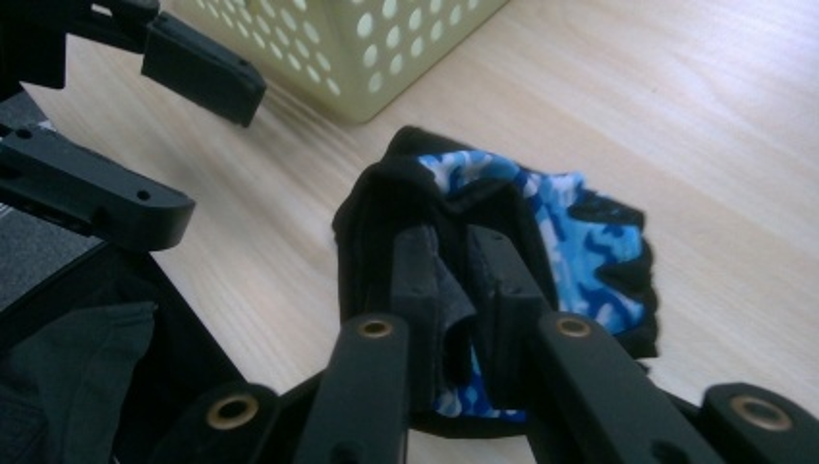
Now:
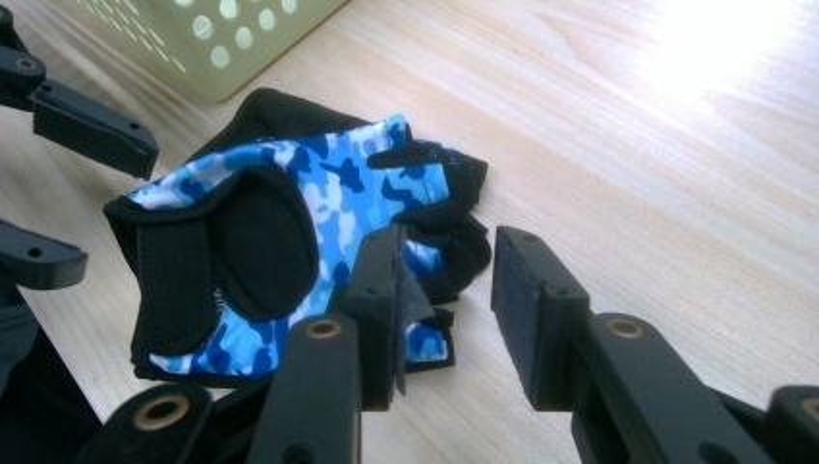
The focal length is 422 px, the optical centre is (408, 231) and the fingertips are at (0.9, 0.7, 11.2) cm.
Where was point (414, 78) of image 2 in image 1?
[556, 111]
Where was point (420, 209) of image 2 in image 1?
[616, 265]
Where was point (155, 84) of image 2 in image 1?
[293, 102]
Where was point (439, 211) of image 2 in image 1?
[633, 268]
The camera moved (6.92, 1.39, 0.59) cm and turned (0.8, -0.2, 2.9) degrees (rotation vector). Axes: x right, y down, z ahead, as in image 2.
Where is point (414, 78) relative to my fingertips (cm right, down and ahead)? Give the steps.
Same point in image 1: (556, 111)
Lens distortion: small
Corrected for the turn = (556, 111) rotated by (-0.8, 0.2, -2.9) degrees = (551, 110)
Shift in x = 551 - 414 = 137 px
Pixels from centre = 551 - 408 = 143 px
Depth = (focal length * move right - pixels from centre * move ahead) / shift = (422 * 6.92 - 143 * 0.59) / 137 = (2920.24 - 84.37) / 137 = 2835.87 / 137 = 20.7 cm
Right of the camera = (x - centre x) * depth / focal length = (414 - 408) * 20.7 / 422 = 0.3 cm
Down from the camera = (y - centre y) * depth / focal length = (78 - 231) * 20.7 / 422 = -7.5 cm
From the fingertips = (right, down, depth) - fingertips = (0.3, -7.5, 20.7) - (0.9, 0.7, 11.2) = (-0.6, -8.2, 9.5) cm
Would the fingertips close on that exact spot? no
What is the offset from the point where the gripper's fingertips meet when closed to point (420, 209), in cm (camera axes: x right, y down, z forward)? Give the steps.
Same point in image 1: (616, 265)
Lens distortion: small
Corrected for the turn = (616, 265) rotated by (-0.8, 0.2, -2.9) degrees = (620, 260)
Shift in x = 620 - 420 = 200 px
Pixels from centre = 620 - 408 = 212 px
Depth = (focal length * move right - pixels from centre * move ahead) / shift = (422 * 6.92 - 212 * 0.59) / 200 = (2920.24 - 125.08) / 200 = 2795.16 / 200 = 14.0 cm
Right of the camera = (x - centre x) * depth / focal length = (420 - 408) * 14.0 / 422 = 0.4 cm
Down from the camera = (y - centre y) * depth / focal length = (209 - 231) * 14.0 / 422 = -0.7 cm
From the fingertips = (right, down, depth) - fingertips = (0.4, -0.7, 14.0) - (0.9, 0.7, 11.2) = (-0.5, -1.4, 2.8) cm
Would the fingertips close on that exact spot? no
